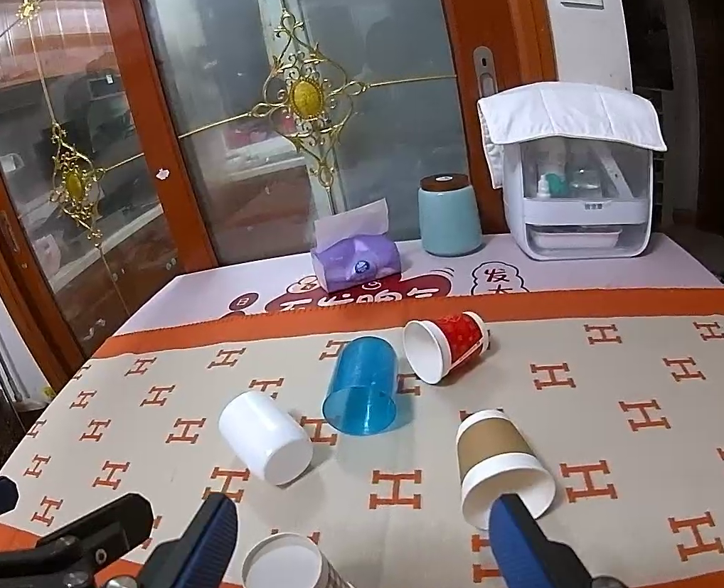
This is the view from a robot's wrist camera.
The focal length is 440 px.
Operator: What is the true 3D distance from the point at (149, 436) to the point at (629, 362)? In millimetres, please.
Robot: 596
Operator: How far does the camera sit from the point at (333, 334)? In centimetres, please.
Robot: 60.9
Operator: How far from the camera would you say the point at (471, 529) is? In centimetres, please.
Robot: 30.2
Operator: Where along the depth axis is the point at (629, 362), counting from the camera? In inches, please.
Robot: 17.3
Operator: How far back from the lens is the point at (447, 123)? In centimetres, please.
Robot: 81.9
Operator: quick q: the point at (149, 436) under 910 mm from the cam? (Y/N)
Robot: Y
